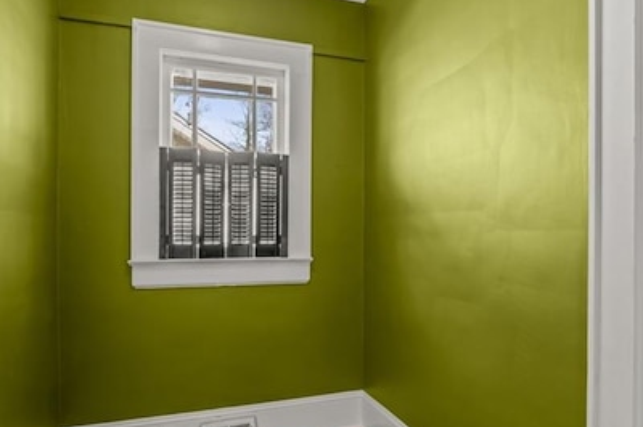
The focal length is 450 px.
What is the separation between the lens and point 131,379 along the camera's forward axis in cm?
247

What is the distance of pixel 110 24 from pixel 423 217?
1970mm

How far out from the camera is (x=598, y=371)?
1.21 m

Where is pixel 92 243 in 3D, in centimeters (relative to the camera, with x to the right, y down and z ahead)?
(-122, 17, 247)

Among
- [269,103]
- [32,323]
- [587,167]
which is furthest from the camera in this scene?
[269,103]

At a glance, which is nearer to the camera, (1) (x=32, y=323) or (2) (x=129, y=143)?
(1) (x=32, y=323)

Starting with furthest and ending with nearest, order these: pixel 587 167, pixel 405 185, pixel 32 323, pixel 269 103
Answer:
pixel 269 103 > pixel 405 185 > pixel 32 323 > pixel 587 167

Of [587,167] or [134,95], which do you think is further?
[134,95]

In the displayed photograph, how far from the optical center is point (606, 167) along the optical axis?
4.04ft

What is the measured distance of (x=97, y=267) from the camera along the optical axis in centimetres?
247

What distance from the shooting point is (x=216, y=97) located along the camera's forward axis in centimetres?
279

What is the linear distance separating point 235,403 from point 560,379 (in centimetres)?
190

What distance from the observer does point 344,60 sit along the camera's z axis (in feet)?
9.78

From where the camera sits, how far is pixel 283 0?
2.88 m

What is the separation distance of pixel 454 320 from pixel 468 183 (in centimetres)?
60

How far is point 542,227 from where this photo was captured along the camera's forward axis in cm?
145

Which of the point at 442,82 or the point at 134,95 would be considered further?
the point at 134,95

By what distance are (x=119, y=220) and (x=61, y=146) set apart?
464 mm

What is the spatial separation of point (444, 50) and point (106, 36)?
1.79 meters

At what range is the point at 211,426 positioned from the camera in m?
2.53

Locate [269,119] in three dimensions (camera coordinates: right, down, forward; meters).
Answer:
(-0.31, -0.57, 2.87)

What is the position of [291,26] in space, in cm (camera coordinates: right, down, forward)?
(-17, -113, 288)

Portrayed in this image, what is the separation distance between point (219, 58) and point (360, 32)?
37.0 inches
